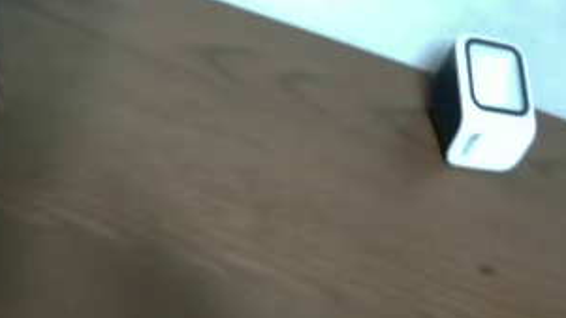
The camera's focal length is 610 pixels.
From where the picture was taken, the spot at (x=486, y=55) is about 25.4in away.
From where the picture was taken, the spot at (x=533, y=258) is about 23.4in away.
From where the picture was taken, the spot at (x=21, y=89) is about 21.4in away.
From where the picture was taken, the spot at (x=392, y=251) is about 21.5in away.
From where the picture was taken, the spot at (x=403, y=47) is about 29.0in away.
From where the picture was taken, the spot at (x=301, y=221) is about 21.2in away.
